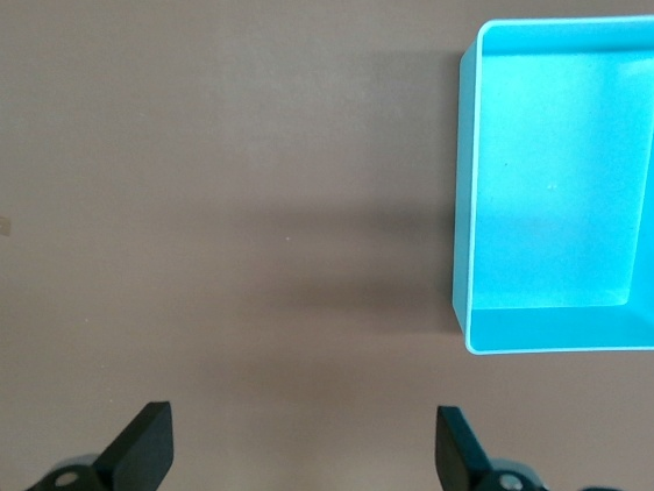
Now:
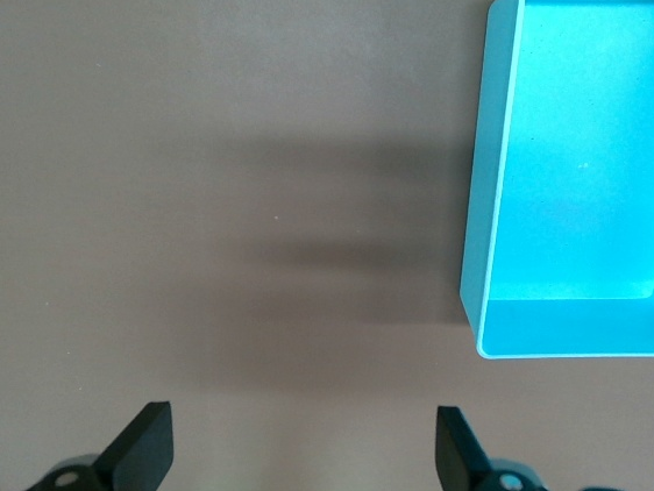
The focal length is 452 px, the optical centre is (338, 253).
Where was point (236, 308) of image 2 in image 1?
[253, 322]
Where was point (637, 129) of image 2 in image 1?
[595, 155]
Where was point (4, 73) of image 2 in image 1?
[65, 124]
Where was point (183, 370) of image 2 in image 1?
[204, 381]
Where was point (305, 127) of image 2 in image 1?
[311, 160]
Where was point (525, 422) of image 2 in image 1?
[522, 429]
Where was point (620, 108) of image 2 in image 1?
[579, 137]
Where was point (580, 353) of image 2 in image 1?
[558, 347]
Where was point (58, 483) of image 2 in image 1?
on the gripper
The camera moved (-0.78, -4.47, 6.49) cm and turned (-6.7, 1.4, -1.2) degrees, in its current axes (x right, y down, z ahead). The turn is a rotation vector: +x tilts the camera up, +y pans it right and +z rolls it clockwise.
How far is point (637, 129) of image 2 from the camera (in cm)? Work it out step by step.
In image 1: (595, 155)
Lens distortion: small
Without the rotation = (595, 155) rotated by (6.7, -1.4, 1.2) degrees = (591, 105)
Disparity in x = 591 - 637 = -46 px
Pixels from centre = 591 - 338 = 253 px
Depth = (focal length * move right - pixels from centre * move ahead) / disparity = (452 * (-0.78) - 253 * 6.49) / (-46) = (-352.56 - 1641.97) / (-46) = -1994.53 / (-46) = 43.4 cm
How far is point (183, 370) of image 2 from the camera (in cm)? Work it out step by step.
In image 1: (204, 381)
Lens distortion: small
Without the rotation = (204, 381) rotated by (6.7, -1.4, 1.2) degrees = (193, 323)
Disparity in y = 323 - 370 = -47 px
Pixels from centre = 323 - 253 = 70 px
Depth = (focal length * move down - pixels from centre * move ahead) / disparity = (452 * (-4.47) - 70 * 6.49) / (-47) = (-2020.44 - 454.3) / (-47) = -2474.74 / (-47) = 52.7 cm
